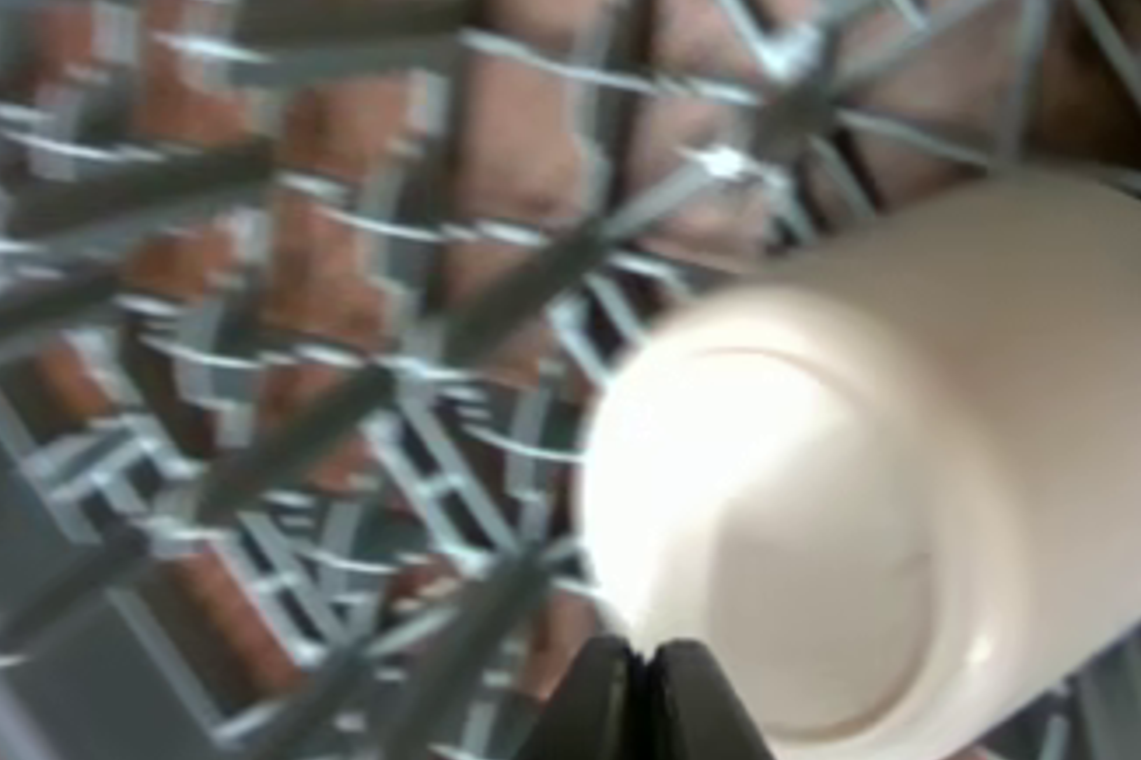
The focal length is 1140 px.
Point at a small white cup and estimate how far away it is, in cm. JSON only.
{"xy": [936, 432], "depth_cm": 11.5}
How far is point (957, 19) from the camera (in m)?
0.204
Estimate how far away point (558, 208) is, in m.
0.239
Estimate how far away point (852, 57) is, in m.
0.209
